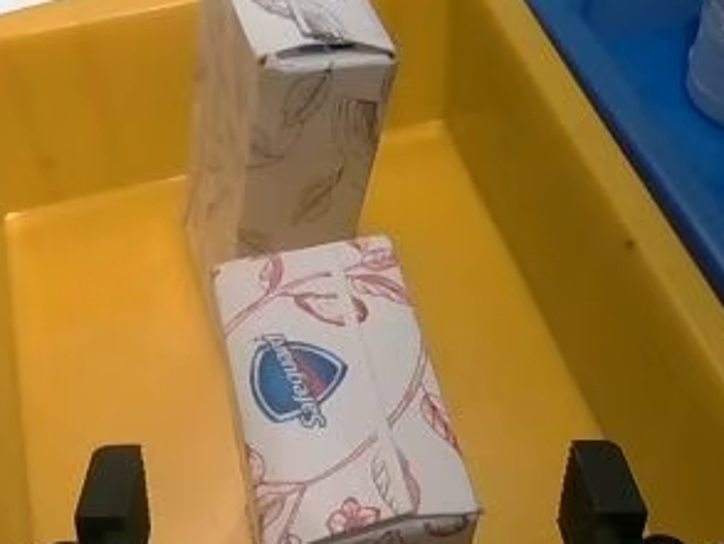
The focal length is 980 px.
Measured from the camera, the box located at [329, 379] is 15.9 cm away.
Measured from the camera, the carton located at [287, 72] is 21.2 cm away.
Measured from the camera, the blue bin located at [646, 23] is 38.0 cm away.
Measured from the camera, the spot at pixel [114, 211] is 32.2 cm away.
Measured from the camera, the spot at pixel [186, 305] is 30.0 cm away.
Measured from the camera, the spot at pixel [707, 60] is 34.1 cm away.
